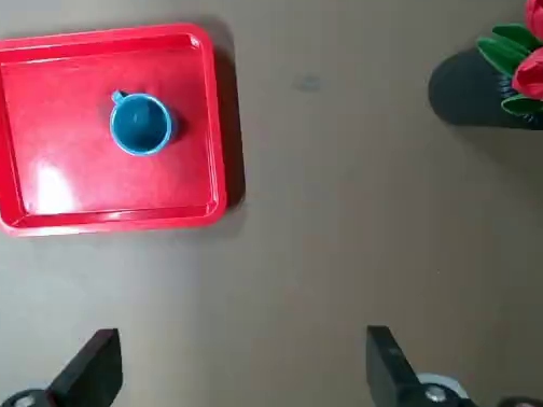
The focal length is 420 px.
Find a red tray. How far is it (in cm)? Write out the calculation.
Position in the image: (65, 167)
Endpoints: (96, 31), (114, 230)
Size in pixels = √((114 - 96)² + (230 - 31)²) = 200 px
Actual size ≈ 26.4 cm
Depth = focal length × actual size / size in pixels = 420 × 26.4 / 200 = 55.4 cm
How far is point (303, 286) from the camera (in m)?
0.607
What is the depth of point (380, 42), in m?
0.548
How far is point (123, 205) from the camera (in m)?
0.597
